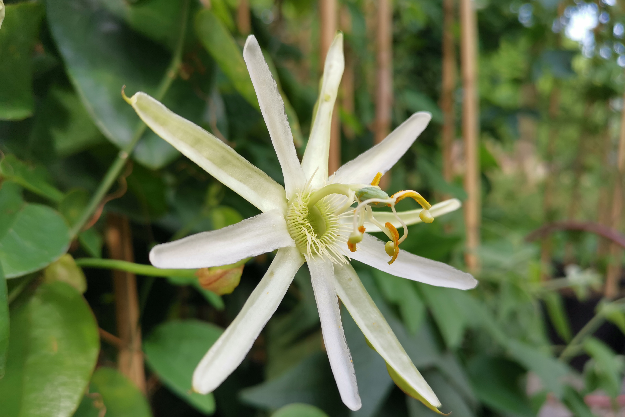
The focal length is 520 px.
[request] Quick one: depth of the green leaf located at [225, 54]?
[reply] Maybe 14.8 cm.
[request] The flower petal located at [274, 115] is how far from the camera?
[reply] 10.4 cm from the camera.
[request] So how far away from us is the green stem located at [132, 267] in this picture?
[reply] I'd say 11.7 cm.
[request] I'd like to know the width of the green stem located at [132, 267].
[reply] Just about 0.2 cm.
[request] Any idea how wide the white passion flower is?
[reply] Just about 8.5 cm.
